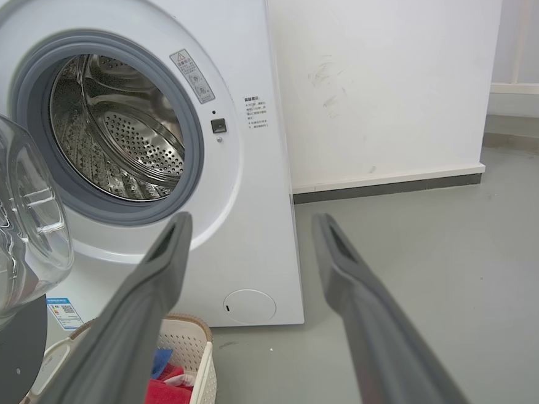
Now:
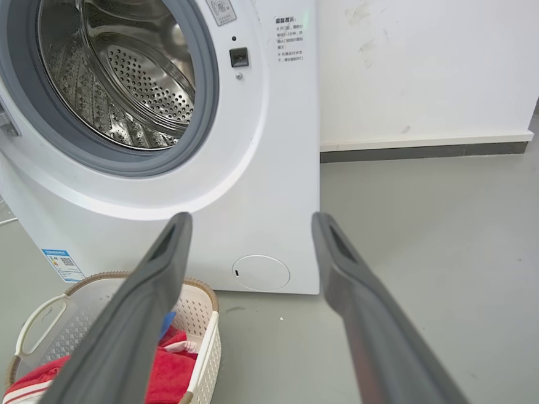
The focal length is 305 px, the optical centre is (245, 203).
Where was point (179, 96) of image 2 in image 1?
[169, 152]
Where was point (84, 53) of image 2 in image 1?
[83, 119]
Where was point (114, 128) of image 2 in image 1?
[111, 183]
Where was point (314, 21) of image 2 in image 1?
[273, 97]
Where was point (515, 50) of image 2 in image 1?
[456, 97]
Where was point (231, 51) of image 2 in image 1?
[212, 121]
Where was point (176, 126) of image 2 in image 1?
[167, 178]
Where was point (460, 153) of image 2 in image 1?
[423, 187]
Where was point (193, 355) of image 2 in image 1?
[190, 387]
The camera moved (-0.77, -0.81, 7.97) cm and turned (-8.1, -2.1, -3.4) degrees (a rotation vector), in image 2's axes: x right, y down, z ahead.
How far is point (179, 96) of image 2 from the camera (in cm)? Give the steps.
Match in image 1: (169, 152)
Lens distortion: small
Corrected for the turn = (169, 152) rotated by (8.1, 2.1, 3.4) degrees = (183, 103)
Shift in y = 103 − 96 = 7 px, too small to triangulate
Depth ≈ 79.0 cm
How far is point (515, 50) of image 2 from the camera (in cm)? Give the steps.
Match in image 1: (456, 97)
Lens distortion: too large to triangulate
Depth ≈ 78.6 cm
